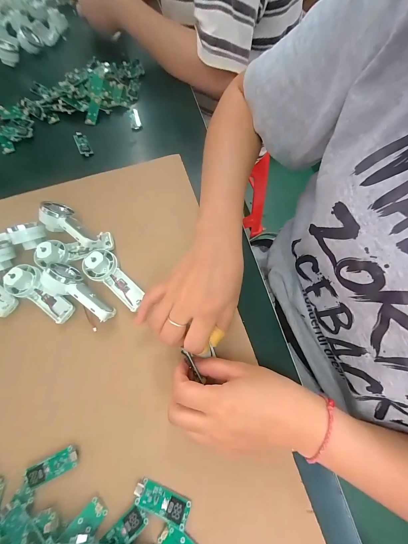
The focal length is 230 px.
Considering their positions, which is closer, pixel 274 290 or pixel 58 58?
pixel 274 290

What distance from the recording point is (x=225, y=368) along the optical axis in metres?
0.21

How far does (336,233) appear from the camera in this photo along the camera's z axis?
0.628 ft

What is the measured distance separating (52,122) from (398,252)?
0.52 m

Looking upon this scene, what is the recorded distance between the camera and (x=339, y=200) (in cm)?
18.7

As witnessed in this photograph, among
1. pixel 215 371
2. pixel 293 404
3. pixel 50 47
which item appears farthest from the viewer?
pixel 50 47

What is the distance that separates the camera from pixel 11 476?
21.4 centimetres

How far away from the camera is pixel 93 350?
25.6 centimetres

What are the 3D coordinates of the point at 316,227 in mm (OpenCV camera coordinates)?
(107, -42, 214)

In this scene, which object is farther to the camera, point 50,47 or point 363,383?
point 50,47

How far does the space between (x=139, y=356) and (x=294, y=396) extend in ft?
0.53

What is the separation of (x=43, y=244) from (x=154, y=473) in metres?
0.27

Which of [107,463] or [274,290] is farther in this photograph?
[274,290]

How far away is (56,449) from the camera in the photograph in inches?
8.61

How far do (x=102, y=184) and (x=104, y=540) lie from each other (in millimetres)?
388

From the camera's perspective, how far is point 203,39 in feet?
1.12

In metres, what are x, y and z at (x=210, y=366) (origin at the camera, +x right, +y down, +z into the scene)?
(0.006, 0.091, 0.217)

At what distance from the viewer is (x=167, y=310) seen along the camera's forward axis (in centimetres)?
21.4

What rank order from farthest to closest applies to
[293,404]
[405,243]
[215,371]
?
[215,371] → [293,404] → [405,243]

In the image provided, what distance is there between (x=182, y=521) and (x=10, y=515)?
0.15 m

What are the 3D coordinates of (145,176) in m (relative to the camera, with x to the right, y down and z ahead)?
(-0.085, -0.139, 0.331)

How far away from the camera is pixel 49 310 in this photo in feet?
0.87

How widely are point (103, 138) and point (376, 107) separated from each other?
14.87 inches
